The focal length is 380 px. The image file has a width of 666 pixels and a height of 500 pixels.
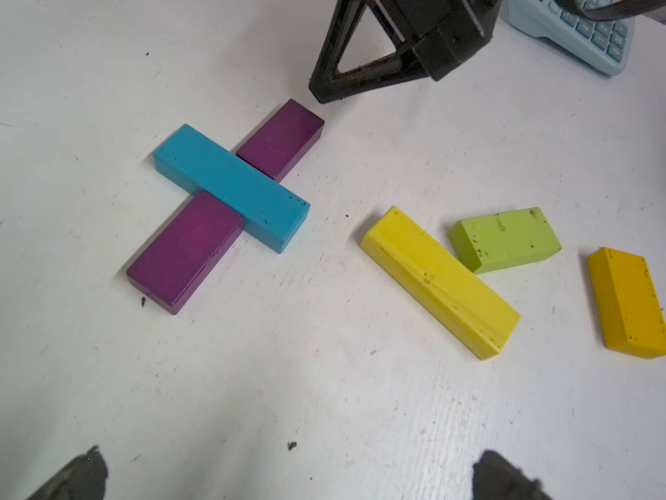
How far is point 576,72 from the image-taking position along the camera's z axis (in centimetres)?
37.9

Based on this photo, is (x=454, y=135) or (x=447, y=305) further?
(x=454, y=135)

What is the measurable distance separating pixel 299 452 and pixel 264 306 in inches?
2.64

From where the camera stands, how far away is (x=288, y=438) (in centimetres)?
17.0

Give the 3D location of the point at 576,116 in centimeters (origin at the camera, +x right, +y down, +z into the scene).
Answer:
(20.0, -10.4, 34.6)

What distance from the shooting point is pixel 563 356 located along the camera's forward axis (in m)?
0.232

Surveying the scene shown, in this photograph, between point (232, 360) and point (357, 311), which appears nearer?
point (232, 360)

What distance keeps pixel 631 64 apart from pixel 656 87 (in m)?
0.031

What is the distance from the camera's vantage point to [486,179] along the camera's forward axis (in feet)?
0.930

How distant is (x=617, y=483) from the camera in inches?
8.08

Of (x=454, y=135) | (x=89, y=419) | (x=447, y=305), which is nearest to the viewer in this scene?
(x=89, y=419)

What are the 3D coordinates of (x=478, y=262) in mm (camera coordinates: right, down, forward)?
(81, 7, 230)

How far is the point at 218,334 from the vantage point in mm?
183

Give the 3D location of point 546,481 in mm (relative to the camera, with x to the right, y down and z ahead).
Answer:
(102, 105, 196)

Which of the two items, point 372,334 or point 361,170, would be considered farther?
point 361,170

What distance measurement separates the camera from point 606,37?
389 mm

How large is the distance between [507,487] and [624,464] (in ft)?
0.579

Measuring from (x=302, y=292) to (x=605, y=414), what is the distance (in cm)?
17.4

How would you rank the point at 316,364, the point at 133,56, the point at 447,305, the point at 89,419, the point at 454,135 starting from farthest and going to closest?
the point at 454,135
the point at 133,56
the point at 447,305
the point at 316,364
the point at 89,419

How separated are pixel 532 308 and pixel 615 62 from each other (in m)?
0.270

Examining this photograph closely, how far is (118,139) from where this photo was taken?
219mm

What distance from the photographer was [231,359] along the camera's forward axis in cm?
17.9

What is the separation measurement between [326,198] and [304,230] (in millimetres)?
28
